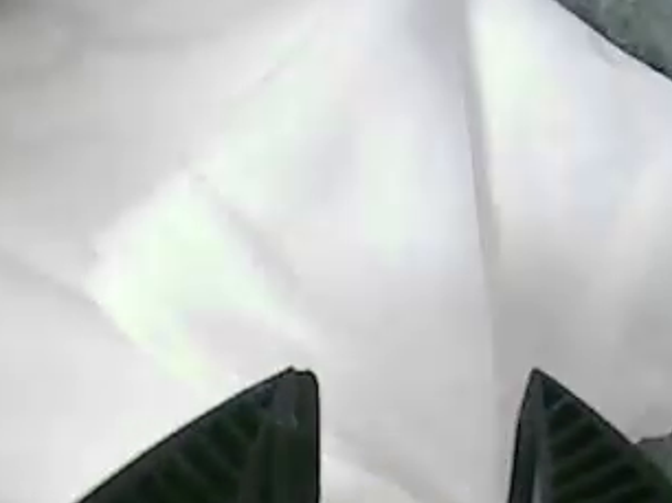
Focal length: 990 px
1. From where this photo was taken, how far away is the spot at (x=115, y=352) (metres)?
0.193
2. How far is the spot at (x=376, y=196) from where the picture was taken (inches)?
7.5
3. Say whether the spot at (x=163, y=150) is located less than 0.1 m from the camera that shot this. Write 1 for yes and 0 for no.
0
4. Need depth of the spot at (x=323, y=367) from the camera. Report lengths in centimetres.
19.3
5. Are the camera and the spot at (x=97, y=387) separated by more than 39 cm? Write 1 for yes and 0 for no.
0
